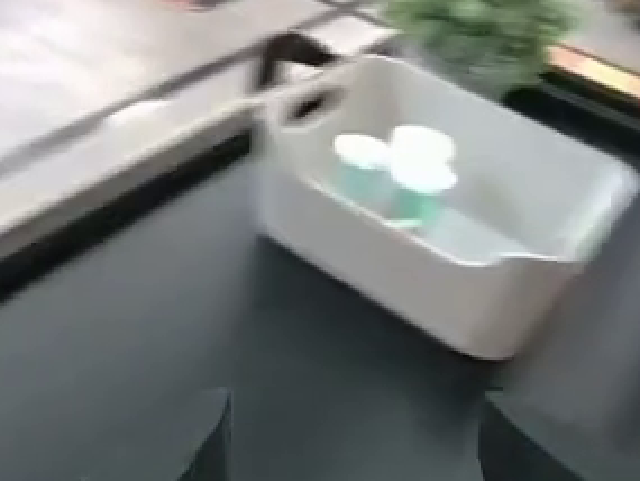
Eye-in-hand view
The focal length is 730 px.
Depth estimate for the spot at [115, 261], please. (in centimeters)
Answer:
41.3cm.
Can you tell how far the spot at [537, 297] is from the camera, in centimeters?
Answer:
38.1cm.
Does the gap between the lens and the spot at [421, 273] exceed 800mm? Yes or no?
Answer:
No.
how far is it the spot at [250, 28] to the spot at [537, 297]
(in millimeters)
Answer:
2454mm.
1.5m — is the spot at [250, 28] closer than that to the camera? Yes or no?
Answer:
No.
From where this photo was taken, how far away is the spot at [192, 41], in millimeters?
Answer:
2512mm.
